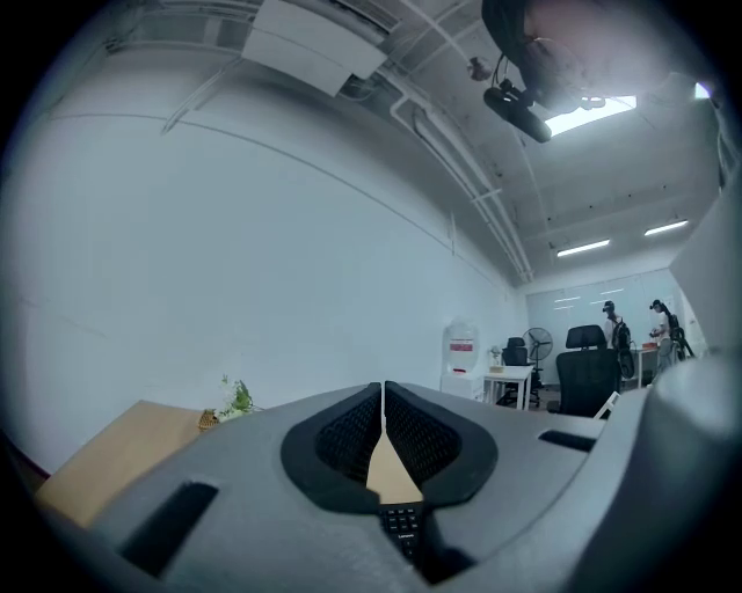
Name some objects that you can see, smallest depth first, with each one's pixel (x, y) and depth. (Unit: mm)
white table: [521, 375]; 1423 mm
black office chair: [515, 353]; 2414 mm

